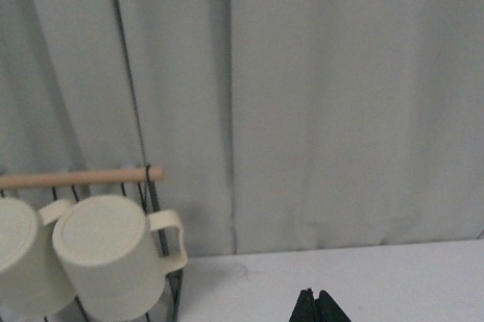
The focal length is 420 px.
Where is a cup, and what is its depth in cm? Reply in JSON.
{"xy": [115, 268], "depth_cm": 33.3}
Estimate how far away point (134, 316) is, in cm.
39.1
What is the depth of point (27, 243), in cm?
33.4
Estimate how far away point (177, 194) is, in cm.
49.3
